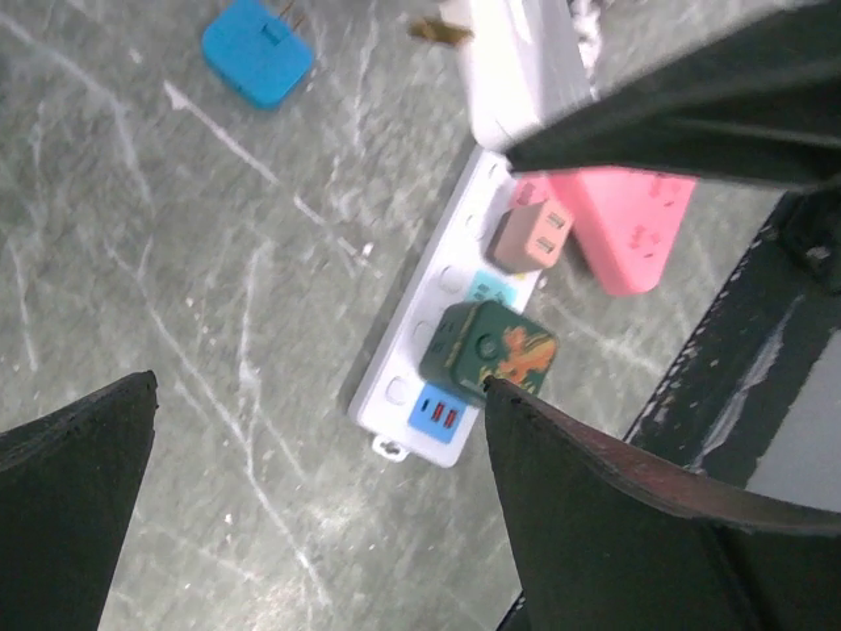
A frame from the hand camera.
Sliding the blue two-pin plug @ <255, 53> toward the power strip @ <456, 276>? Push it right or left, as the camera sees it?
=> right
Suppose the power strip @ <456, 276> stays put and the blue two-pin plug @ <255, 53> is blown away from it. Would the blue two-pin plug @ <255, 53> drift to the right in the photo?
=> no
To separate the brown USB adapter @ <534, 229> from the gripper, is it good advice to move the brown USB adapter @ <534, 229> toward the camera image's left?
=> no
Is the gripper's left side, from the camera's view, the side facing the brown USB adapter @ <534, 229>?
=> no
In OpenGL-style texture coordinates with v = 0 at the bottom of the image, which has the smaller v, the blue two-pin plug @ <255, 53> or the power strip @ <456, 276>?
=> the power strip
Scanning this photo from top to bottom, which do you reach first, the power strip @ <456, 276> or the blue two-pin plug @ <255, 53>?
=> the blue two-pin plug
